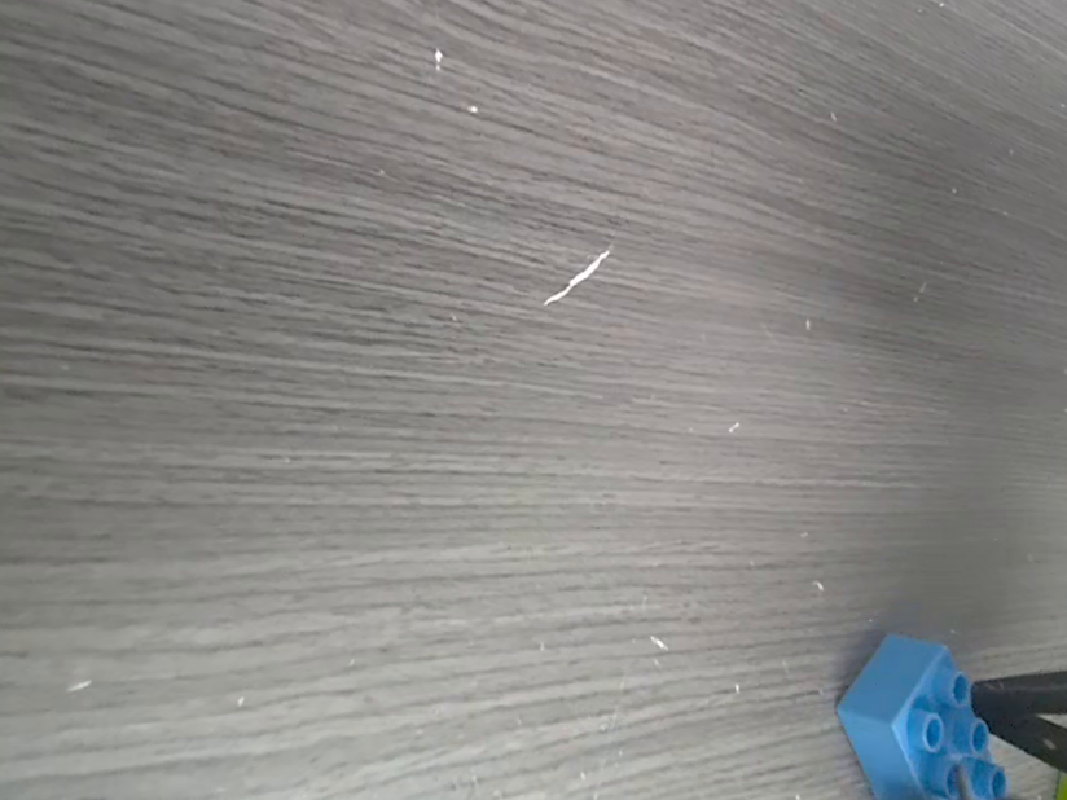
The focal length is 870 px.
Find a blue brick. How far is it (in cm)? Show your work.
Position in the image: (916, 735)
Edges: (854, 751), (971, 707)
Apparent size = sqrt((971 - 854)**2 + (751 - 707)**2) = 125 px
True size ~ 3.6 cm
Distance = focal length * true size / apparent size = 870 * 3.6 / 125 = 25.1 cm
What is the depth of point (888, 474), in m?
0.268
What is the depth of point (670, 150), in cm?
22.7
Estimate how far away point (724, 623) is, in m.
0.224
